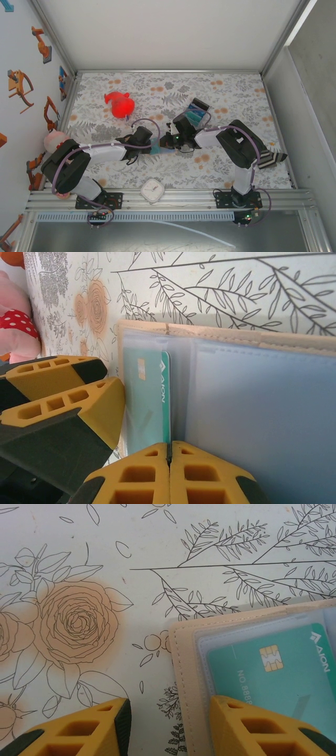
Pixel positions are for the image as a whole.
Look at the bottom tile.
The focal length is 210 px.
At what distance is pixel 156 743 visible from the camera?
0.097 meters

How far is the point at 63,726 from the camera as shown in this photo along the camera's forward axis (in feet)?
0.215

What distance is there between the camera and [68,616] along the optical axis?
0.100 meters

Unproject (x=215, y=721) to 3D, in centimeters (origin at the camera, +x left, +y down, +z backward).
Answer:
(-2.0, 3.8, -8.4)

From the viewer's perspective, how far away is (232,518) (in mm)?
112

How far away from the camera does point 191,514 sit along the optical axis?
110mm

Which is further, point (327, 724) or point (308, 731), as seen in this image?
point (327, 724)

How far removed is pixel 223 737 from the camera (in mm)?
73

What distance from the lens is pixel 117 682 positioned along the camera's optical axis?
99 millimetres

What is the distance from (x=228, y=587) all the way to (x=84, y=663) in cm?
8.1

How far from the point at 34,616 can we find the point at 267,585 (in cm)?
11.9

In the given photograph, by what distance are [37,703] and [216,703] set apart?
8.1 cm

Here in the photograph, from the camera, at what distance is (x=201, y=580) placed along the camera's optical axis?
0.107 meters

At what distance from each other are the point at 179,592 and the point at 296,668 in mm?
67

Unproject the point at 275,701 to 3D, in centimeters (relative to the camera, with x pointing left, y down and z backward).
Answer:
(-5.2, 3.3, -9.6)

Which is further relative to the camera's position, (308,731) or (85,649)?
(85,649)

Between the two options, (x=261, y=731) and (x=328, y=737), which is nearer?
(x=261, y=731)
